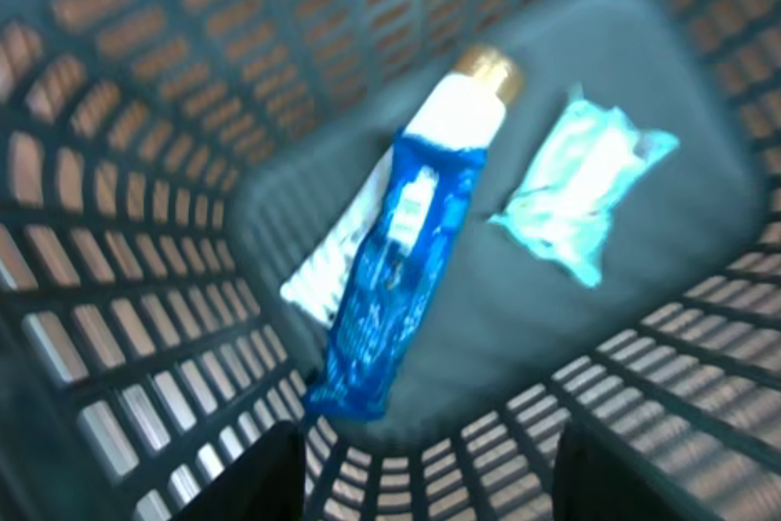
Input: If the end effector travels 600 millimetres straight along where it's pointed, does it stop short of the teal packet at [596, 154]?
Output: nope
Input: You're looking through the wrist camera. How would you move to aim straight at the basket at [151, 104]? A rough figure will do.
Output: left: 126 millimetres; up: 27 millimetres
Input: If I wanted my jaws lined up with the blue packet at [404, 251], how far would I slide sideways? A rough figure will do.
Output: left: 11 millimetres
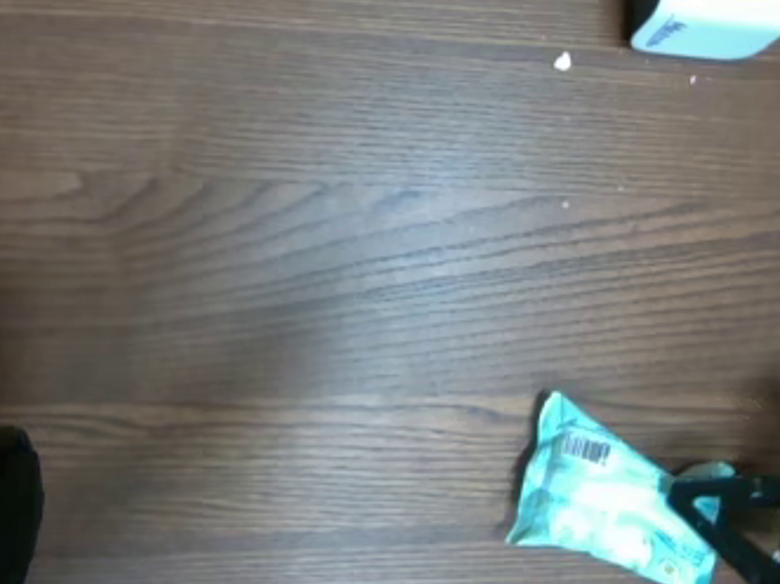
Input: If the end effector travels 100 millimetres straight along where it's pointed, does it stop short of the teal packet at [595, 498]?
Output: yep
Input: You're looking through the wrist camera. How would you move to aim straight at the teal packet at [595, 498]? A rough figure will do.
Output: right: 90 millimetres; down: 262 millimetres
